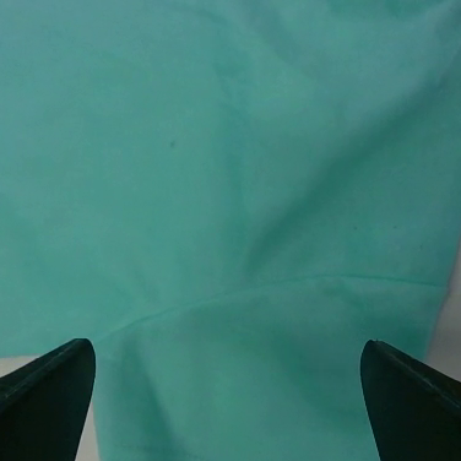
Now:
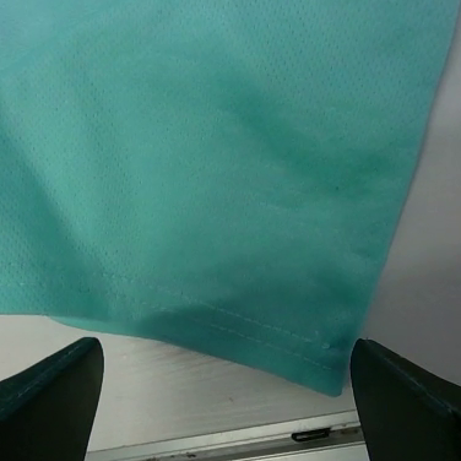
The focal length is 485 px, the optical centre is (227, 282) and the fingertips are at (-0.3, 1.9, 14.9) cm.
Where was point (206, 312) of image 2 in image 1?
out of view
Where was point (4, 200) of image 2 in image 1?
[131, 401]
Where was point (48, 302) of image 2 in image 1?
out of view
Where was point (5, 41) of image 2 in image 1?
[148, 299]
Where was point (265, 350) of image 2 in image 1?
out of view
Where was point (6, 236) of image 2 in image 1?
[130, 427]
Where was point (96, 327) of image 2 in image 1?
out of view
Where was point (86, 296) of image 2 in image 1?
out of view
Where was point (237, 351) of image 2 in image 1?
out of view
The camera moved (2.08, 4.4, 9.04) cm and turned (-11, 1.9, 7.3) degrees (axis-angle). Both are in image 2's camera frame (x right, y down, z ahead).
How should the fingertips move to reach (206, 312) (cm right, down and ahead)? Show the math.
Same point in image 1: out of view, so can't triangulate
Depth ≈ 16.2 cm
Right of the camera = (x - centre x) * depth / focal length = (206 - 227) * 16.2 / 485 = -0.7 cm
Down from the camera = (y - centre y) * depth / focal length = (312 - 282) * 16.2 / 485 = 1.0 cm
Offset = (right, down, depth) - fingertips = (-0.7, 1.0, 16.2) - (-0.3, 1.9, 14.9) = (-0.4, -0.9, 1.3) cm
Is that point where the fingertips would close? no
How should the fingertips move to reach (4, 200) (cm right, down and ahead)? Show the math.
Same point in image 1: (131, 401)
Lens distortion: small
With the camera's turn undone = (131, 401) rotated by (11, -1.9, -7.3) degrees = (127, 318)
Parallax in x = 127 - 4 = 123 px
Pixels from centre = 127 - 227 = -100 px
Depth = (focal length * move right - pixels from centre * move ahead) / parallax = (485 * 2.08 - (-100) * 9.04) / 123 = (1008.8 - (-904)) / 123 = 1912.8 / 123 = 15.6 cm
Right of the camera = (x - centre x) * depth / focal length = (4 - 227) * 15.6 / 485 = -7.2 cm
Down from the camera = (y - centre y) * depth / focal length = (200 - 282) * 15.6 / 485 = -2.6 cm
Offset = (right, down, depth) - fingertips = (-7.2, -2.6, 15.6) - (-0.3, 1.9, 14.9) = (-6.9, -4.5, 0.7) cm
Is that point where the fingertips would close? no
